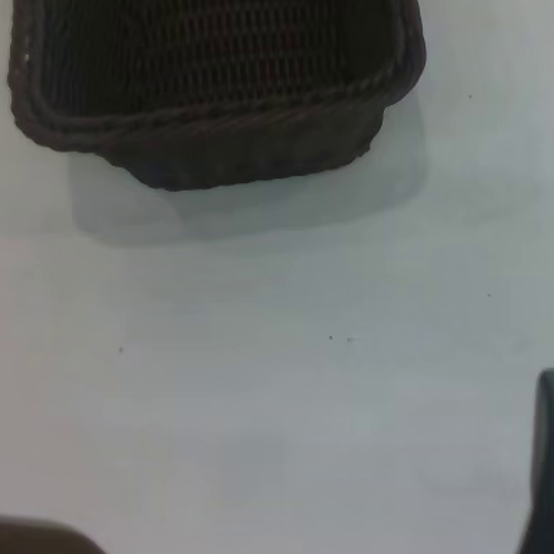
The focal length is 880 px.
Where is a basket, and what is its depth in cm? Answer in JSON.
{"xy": [215, 22], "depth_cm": 55.5}
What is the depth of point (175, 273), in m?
0.478
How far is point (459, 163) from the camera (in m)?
0.521
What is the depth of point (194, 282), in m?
0.476
